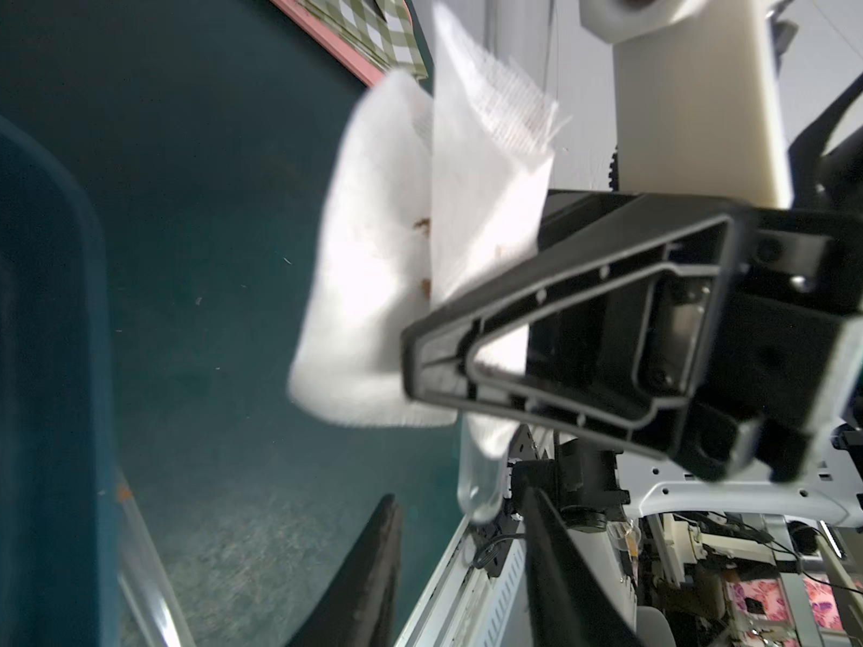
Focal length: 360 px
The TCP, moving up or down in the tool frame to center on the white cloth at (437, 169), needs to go eight centimetres up.
